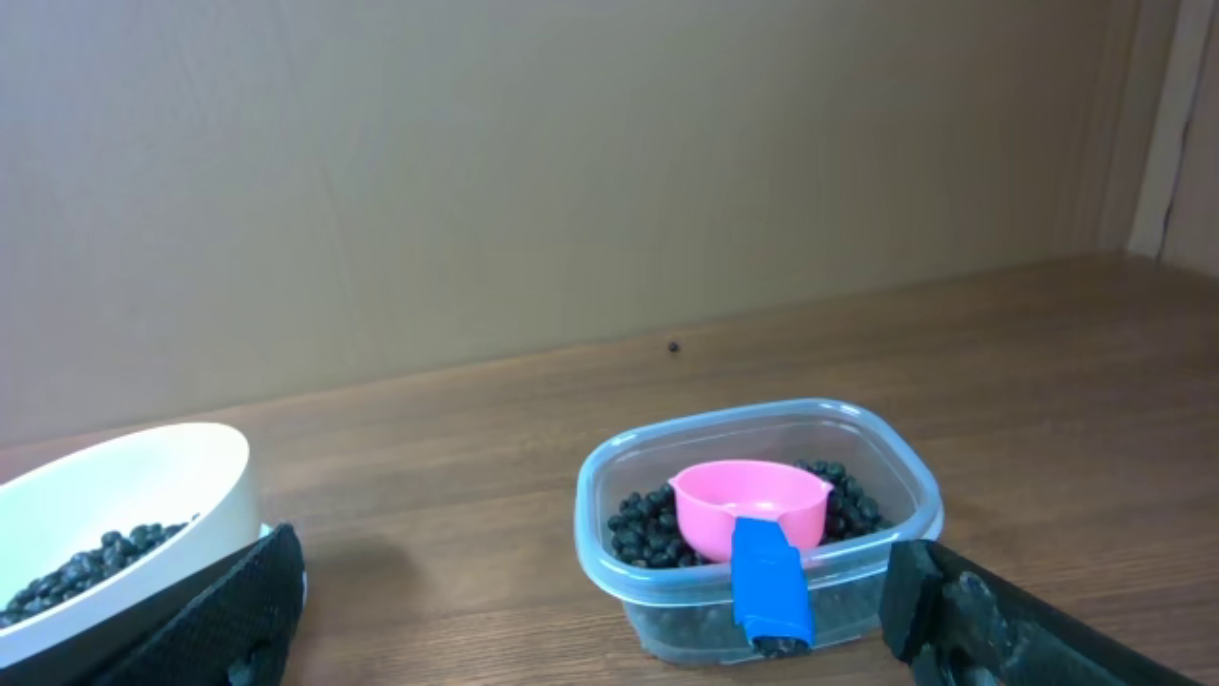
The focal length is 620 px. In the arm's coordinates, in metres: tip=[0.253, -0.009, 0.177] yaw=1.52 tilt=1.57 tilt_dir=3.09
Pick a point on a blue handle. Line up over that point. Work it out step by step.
Blue handle: pixel (772, 580)
Spot straight below the gripper: below the picture
Offset right in the picture ≈ 0.041 m
Offset up in the picture ≈ 0.084 m
Picture right, in the arm's axes = (cos(yaw), sin(yaw)) = (cos(1.52), sin(1.52)) = (0.051, 0.999)
Picture up, in the arm's axes = (-sin(yaw), cos(yaw)) = (-0.999, 0.051)
Move = offset right × picture right + offset up × picture up = 0.041 × (0.051, 0.999) + 0.084 × (-0.999, 0.051) = (-0.082, 0.045) m
New position = tip + move = (0.253, -0.009) + (-0.082, 0.045) = (0.171, 0.036) m
Length of the move = √((-0.082)² + 0.045²) = 0.094 m
Lined up to begin with (within 0.02 m)? 0.094 ≥ 0.02, so no
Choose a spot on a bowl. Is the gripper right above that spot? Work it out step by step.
Bowl: pixel (115, 524)
Spot straight below the gripper: below the picture
Offset right in the picture ≈ -0.330 m
Offset up in the picture ≈ 0.221 m
Picture right, in the arm's axes = (cos(yaw), sin(yaw)) = (cos(1.52), sin(1.52)) = (0.051, 0.999)
Picture up, in the arm's axes = (-sin(yaw), cos(yaw)) = (-0.999, 0.051)
Move = offset right × picture right + offset up × picture up = -0.330 × (0.051, 0.999) + 0.221 × (-0.999, 0.051) = (-0.238, -0.318) m
New position = tip + move = (0.253, -0.009) + (-0.238, -0.318) = (0.015, -0.327) m
Length of the move = √((-0.238)² + (-0.318)²) = 0.397 m
Lined up (within 0.02 m)? 0.397 ≥ 0.02, so no
